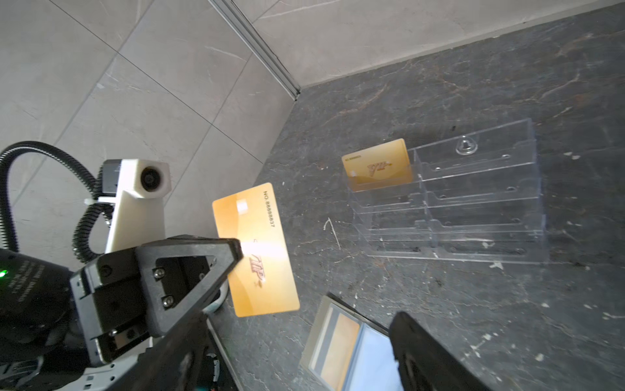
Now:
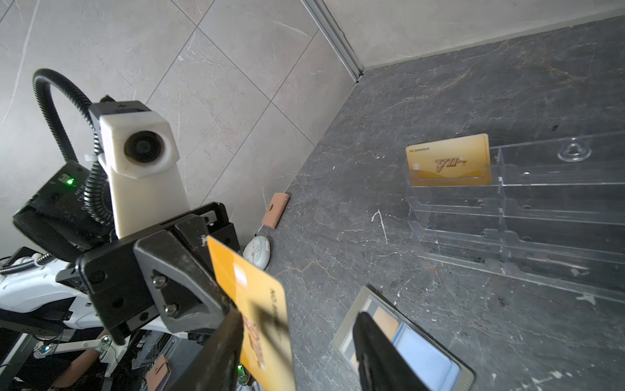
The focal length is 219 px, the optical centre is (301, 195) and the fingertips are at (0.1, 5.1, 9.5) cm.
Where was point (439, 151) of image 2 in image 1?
[369, 157]
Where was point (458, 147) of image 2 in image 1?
[383, 152]
